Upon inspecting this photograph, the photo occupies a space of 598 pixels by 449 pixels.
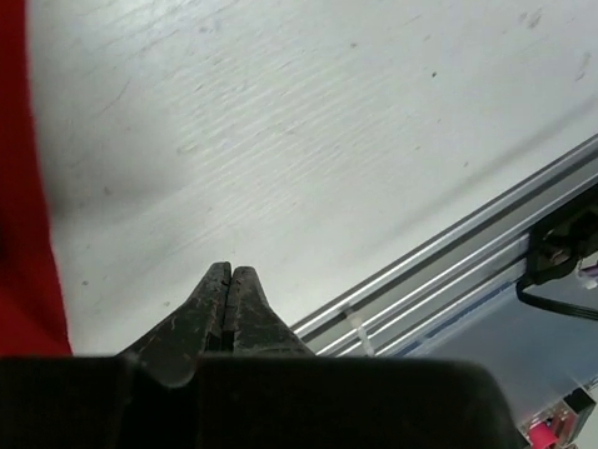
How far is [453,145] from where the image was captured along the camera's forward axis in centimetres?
22.9

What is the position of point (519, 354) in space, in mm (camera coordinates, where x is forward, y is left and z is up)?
(493, -211, -125)

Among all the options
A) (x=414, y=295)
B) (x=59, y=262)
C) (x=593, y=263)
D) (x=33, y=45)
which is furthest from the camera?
(x=593, y=263)

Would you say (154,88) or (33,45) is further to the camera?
(154,88)

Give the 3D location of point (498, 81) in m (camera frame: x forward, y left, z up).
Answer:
(0.217, -0.085, 0.061)

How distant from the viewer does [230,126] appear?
6.44 inches

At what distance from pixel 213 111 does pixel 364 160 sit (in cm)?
7.5

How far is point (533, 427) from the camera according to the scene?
78.3 centimetres

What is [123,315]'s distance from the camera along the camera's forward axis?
195 mm

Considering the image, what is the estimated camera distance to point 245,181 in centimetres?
18.2

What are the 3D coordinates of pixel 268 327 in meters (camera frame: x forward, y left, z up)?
(0.095, 0.006, -0.020)

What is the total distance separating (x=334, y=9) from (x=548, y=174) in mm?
192

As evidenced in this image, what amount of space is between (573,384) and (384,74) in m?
0.68

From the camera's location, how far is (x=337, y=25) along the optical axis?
0.16 metres

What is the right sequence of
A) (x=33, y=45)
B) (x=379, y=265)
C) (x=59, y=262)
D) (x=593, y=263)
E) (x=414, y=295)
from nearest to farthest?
(x=33, y=45), (x=59, y=262), (x=379, y=265), (x=414, y=295), (x=593, y=263)

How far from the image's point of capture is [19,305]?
164 millimetres

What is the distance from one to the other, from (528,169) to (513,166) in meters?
0.01

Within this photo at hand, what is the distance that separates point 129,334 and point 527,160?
0.22 meters

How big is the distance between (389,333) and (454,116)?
0.534 feet

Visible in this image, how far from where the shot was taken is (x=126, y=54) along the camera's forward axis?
0.430 feet

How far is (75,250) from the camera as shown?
0.16 metres

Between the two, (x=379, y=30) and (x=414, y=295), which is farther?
(x=414, y=295)

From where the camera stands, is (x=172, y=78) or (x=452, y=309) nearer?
(x=172, y=78)
